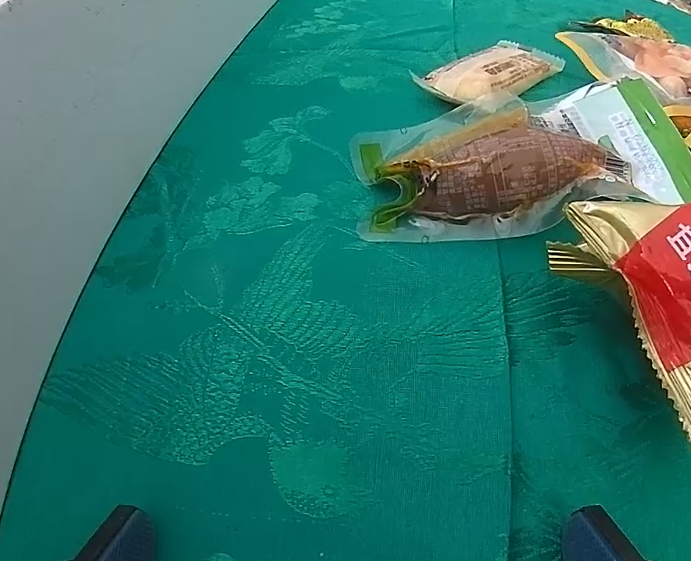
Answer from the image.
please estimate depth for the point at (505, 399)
Its depth is about 4.8 inches.
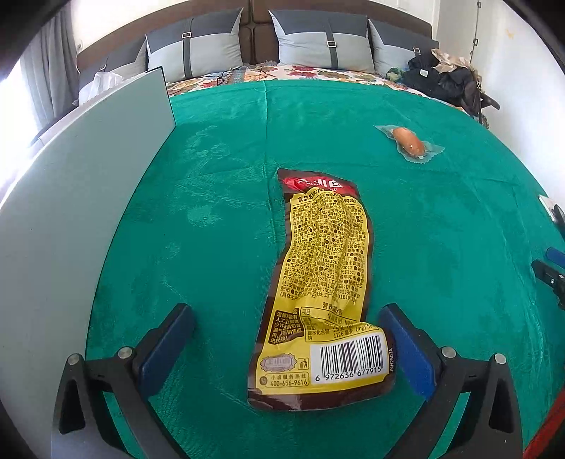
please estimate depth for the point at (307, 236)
Its depth is about 5.0 inches.
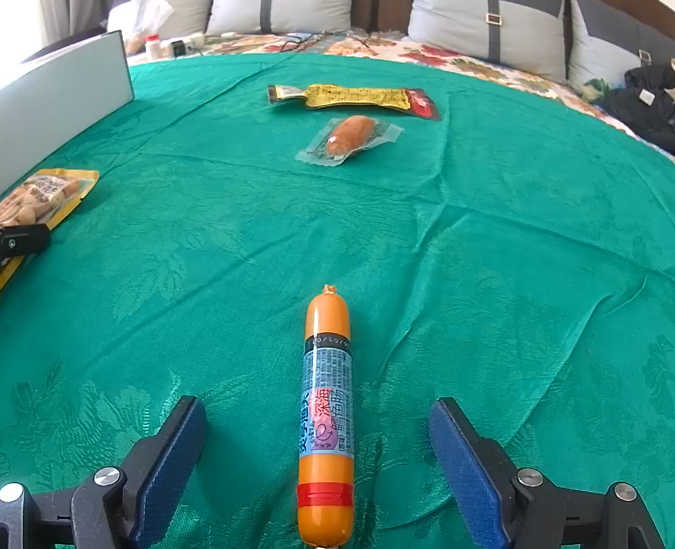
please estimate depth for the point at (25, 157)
Its depth is about 9.6 inches.
